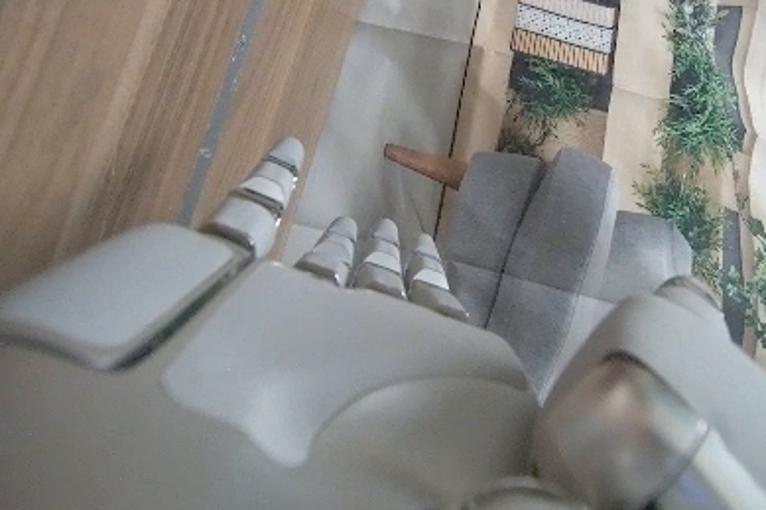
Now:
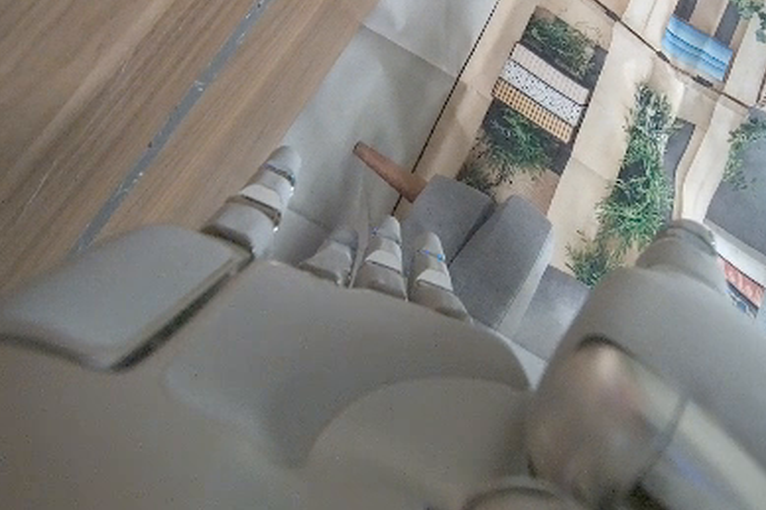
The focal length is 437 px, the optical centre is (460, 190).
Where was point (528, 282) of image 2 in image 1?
[601, 236]
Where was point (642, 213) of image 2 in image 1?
[707, 123]
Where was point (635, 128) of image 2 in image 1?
[676, 33]
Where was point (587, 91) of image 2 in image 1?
[613, 10]
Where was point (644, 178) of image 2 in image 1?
[700, 84]
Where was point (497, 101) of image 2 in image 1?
[518, 54]
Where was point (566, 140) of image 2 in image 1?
[603, 72]
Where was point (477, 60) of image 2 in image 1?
[486, 17]
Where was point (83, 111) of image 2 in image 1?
[87, 231]
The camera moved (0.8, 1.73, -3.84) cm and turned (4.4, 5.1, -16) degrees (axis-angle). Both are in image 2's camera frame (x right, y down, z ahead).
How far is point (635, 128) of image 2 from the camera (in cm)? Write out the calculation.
In image 1: (676, 33)
Lens distortion: small, but non-square pixels can throw off triangulation
Depth by eye: about 65.1 cm
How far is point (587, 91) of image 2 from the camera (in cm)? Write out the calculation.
In image 1: (613, 10)
Lens distortion: small, but non-square pixels can throw off triangulation
Depth by eye: about 63.8 cm
